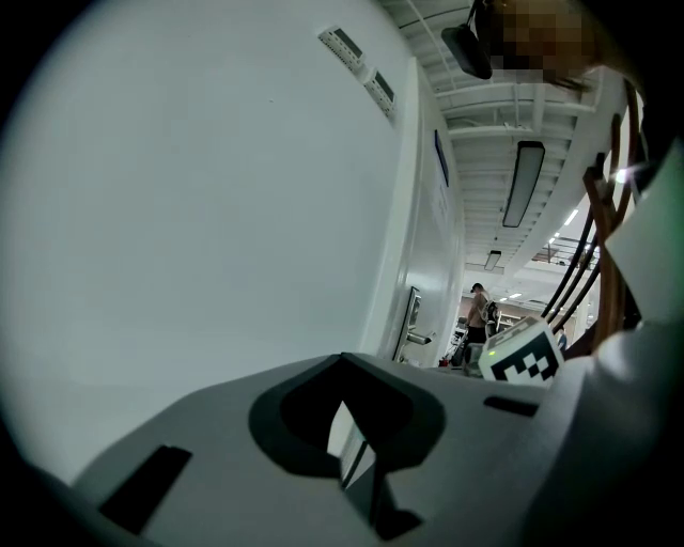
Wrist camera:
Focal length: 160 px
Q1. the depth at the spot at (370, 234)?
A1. 23.8 centimeters

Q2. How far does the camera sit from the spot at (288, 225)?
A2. 14.1 centimeters

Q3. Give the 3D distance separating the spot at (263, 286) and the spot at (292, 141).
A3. 14.1 centimeters

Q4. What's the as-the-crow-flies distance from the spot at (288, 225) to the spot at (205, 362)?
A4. 13.9 centimeters

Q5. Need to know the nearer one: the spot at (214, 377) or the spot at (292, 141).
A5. the spot at (214, 377)

